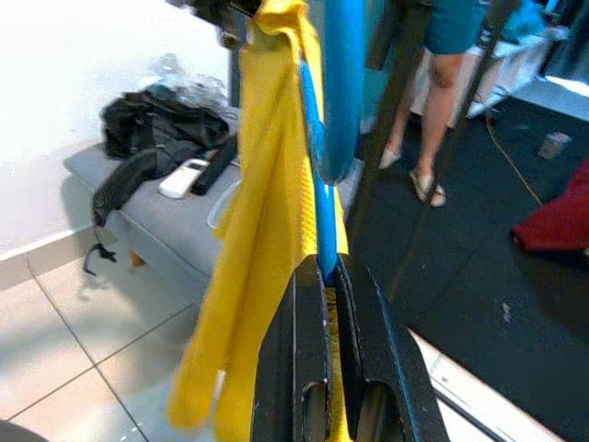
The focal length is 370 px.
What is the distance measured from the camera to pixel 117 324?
3.140 feet

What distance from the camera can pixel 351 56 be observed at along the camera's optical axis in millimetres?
66

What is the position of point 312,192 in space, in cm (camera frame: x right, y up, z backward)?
(0.6, 0.8, -12.0)

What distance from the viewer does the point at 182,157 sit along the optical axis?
0.819 meters

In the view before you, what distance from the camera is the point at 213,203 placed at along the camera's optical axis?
2.595 feet

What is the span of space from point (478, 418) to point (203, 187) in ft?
2.601

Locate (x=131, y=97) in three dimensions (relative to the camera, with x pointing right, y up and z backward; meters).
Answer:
(-0.353, 0.261, -0.798)

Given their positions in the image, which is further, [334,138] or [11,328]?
[11,328]

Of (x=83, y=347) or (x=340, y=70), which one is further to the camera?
(x=83, y=347)

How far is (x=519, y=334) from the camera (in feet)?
3.266

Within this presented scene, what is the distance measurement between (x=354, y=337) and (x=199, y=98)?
83.0 centimetres

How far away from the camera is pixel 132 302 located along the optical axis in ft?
3.325

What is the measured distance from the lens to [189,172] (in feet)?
2.633

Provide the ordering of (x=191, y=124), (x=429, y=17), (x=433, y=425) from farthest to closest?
(x=191, y=124), (x=429, y=17), (x=433, y=425)

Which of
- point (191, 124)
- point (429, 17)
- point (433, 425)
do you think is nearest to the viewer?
point (433, 425)

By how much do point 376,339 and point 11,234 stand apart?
113.9cm

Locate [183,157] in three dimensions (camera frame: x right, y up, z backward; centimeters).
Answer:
(-24.5, 13.2, -82.2)

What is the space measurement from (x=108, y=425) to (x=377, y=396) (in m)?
0.915

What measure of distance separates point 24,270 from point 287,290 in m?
1.186

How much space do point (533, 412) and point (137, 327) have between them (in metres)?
0.974

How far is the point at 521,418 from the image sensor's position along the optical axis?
0.830 meters

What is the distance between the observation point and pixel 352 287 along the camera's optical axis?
0.084 metres
